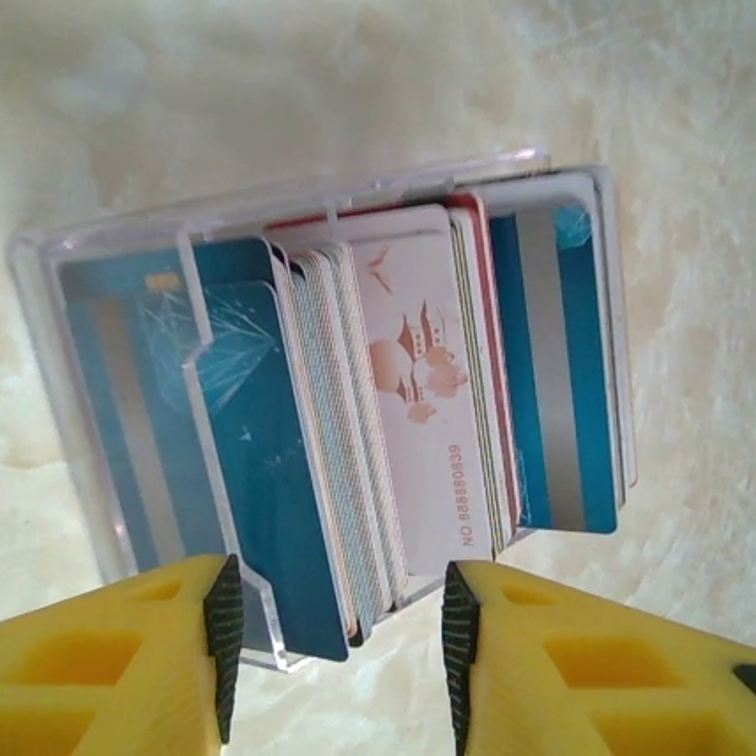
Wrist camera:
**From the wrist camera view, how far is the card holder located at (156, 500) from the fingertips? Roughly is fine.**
8 cm

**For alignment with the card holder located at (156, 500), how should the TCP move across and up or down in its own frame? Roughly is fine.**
left: 4 cm / down: 3 cm

